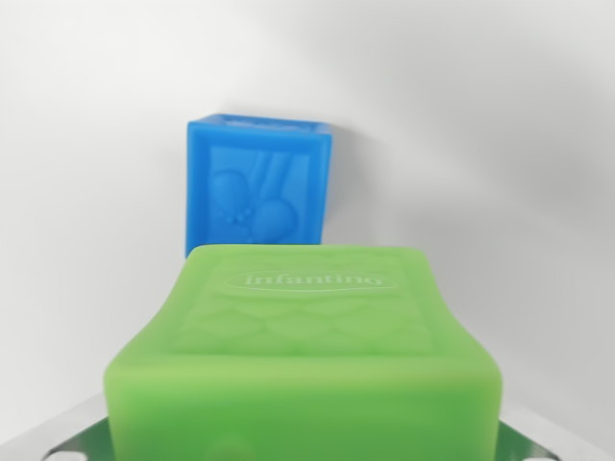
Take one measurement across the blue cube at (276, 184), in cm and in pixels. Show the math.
Physical size ≈ 5.3 cm
Edges: (188, 184), (326, 185)
Size in the image = sqrt((326 - 188)^2 + (185 - 184)^2) = 138 px
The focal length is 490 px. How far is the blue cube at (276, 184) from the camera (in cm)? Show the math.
Depth = focal length * physical size / size in the image = 490 * 5.3 / 138 = 18.8 cm
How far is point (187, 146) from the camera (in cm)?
18.2
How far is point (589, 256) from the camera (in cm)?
24.3
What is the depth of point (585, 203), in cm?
23.6
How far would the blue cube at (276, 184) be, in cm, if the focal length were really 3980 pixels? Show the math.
Depth = focal length * physical size / size in the image = 3980 * 5.3 / 138 = 152.9 cm
